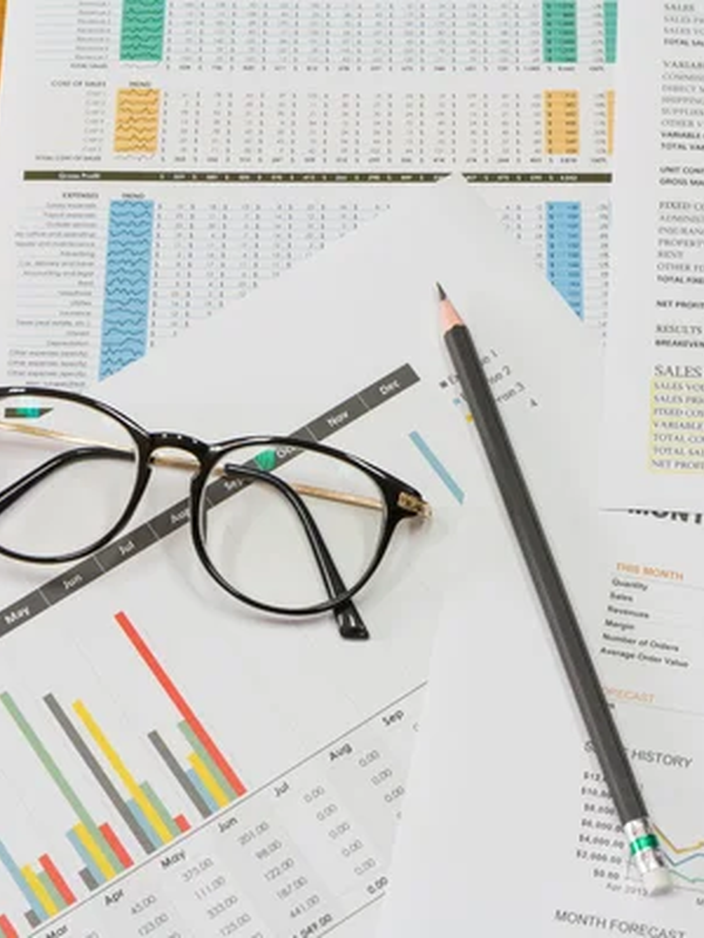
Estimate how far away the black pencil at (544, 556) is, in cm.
49.7
